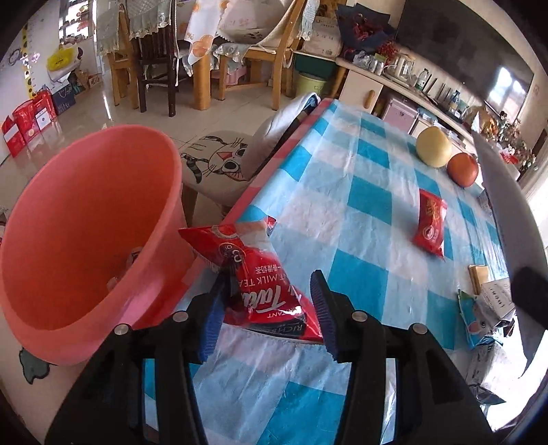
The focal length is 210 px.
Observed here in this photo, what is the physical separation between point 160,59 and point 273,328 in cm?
139.7

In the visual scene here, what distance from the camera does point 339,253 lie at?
0.564ft

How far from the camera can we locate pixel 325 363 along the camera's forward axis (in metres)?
0.118

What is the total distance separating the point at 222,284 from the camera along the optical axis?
0.097 metres

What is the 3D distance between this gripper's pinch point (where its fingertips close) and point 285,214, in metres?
0.072

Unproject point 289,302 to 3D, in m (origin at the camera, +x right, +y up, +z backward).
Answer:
(0.009, -0.040, -0.101)

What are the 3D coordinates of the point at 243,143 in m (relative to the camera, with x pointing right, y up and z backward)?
(-0.076, 0.225, -0.559)

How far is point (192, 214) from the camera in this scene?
0.644 metres

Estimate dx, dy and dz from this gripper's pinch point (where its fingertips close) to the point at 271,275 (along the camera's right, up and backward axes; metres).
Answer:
(0.001, 0.008, 0.026)

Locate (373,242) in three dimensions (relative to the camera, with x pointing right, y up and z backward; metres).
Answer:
(0.099, -0.018, -0.184)

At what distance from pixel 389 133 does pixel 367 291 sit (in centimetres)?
35.8

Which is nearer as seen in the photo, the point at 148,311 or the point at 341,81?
the point at 148,311

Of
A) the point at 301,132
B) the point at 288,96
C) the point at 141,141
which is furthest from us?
the point at 288,96

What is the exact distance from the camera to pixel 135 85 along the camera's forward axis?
40.17 inches

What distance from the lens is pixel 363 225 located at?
195 mm

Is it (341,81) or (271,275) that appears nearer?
(271,275)

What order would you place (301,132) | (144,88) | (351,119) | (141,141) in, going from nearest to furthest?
(141,141) → (301,132) → (351,119) → (144,88)

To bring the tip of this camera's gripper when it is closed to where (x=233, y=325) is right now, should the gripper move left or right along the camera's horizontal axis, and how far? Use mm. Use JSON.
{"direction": "left", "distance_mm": 20}

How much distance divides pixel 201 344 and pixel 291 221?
0.135 m

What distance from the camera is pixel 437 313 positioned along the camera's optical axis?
0.146 metres

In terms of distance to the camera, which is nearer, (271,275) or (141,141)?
(271,275)

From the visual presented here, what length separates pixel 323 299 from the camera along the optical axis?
3.52 inches

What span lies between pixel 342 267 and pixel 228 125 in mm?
1149

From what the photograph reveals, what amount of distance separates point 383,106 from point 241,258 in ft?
4.978

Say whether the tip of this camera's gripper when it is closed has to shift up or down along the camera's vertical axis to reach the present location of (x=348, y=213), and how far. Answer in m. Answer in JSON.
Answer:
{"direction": "up", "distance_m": 0.045}

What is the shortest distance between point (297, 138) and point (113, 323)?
0.275 meters

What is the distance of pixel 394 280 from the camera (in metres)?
0.163
